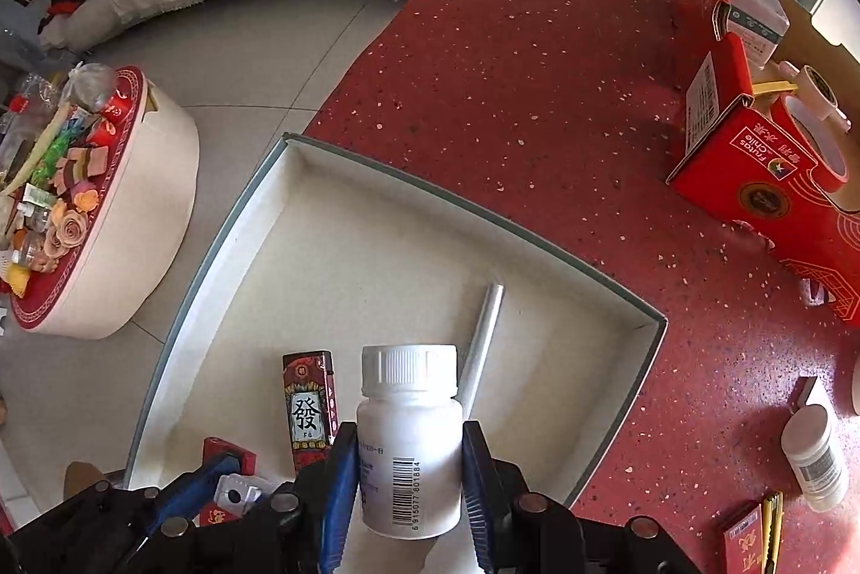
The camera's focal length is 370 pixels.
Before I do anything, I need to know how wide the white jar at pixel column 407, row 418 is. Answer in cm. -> 3.0 cm.
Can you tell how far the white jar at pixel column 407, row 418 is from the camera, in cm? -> 10.0 cm.
